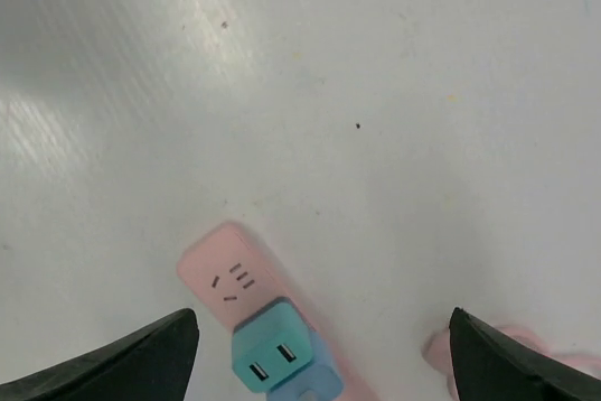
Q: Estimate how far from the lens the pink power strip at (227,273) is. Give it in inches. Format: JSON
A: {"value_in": 10.2}
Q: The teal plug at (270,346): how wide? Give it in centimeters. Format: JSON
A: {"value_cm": 4.6}
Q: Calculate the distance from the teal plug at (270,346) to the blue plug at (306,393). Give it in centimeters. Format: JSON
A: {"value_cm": 3.6}
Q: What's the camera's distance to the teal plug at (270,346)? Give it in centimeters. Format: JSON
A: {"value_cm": 23.1}
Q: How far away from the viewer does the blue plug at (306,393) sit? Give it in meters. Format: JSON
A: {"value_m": 0.244}
